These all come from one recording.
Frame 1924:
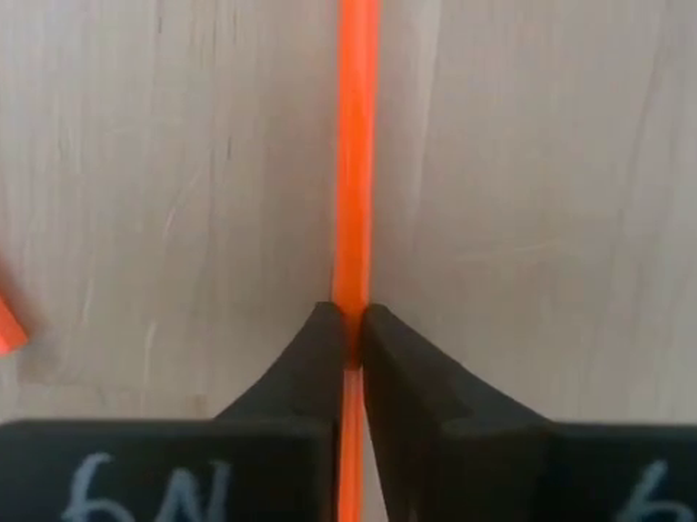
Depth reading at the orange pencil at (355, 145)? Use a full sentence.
The orange pencil at (355, 145) is at a depth of 100 mm.
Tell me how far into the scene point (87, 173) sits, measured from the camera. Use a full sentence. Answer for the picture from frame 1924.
Point (87, 173) is at a depth of 98 mm.
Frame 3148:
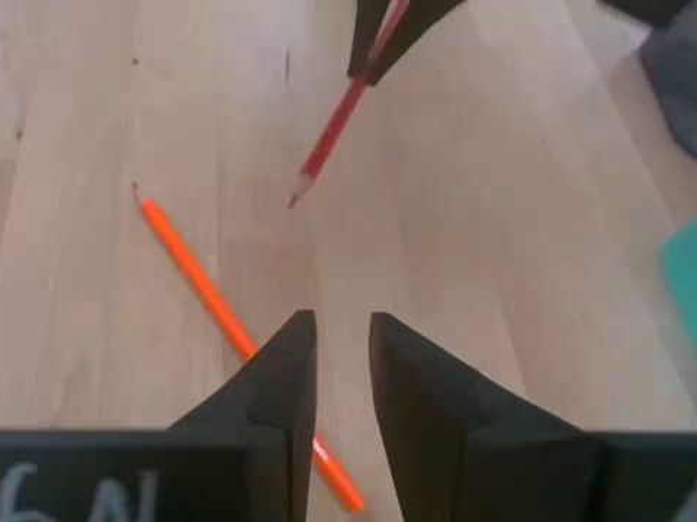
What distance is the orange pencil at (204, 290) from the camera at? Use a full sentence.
The z-distance from the camera to the orange pencil at (204, 290) is 205 mm.
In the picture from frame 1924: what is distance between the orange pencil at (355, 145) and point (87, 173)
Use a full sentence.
distance from the orange pencil at (355, 145) to point (87, 173) is roughly 59 mm
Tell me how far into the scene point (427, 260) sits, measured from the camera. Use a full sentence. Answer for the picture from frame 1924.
In camera coordinates, point (427, 260) has a depth of 110 mm.
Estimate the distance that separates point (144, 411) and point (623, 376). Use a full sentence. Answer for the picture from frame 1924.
Taking depth into account, point (144, 411) and point (623, 376) are 117 mm apart.
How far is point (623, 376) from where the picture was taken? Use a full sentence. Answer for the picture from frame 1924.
Relative to the camera, point (623, 376) sits at a depth of 121 mm.
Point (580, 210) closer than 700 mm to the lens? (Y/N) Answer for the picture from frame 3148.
Y
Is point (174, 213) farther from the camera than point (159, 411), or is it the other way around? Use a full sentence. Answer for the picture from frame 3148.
Between point (174, 213) and point (159, 411), the one lying at greater depth is point (174, 213).
